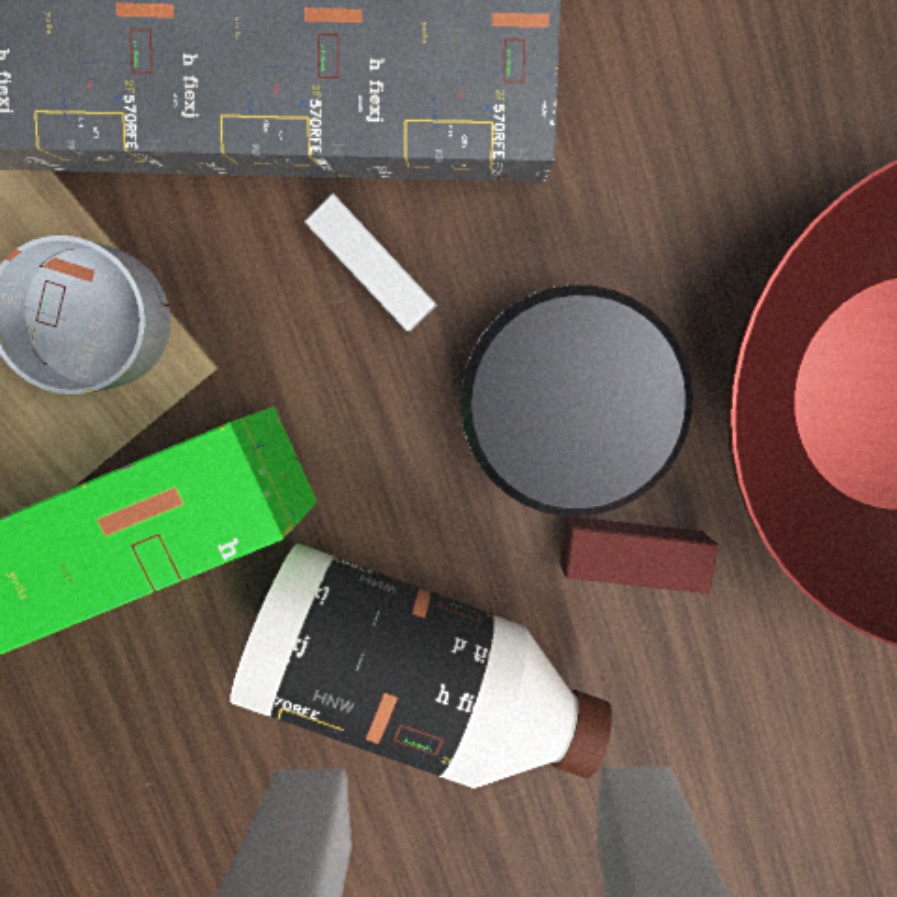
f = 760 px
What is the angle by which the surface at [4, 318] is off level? 89°
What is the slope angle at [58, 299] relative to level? 0°
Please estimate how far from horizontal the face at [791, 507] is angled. 41°
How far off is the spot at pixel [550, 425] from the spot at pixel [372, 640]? 3.9 in
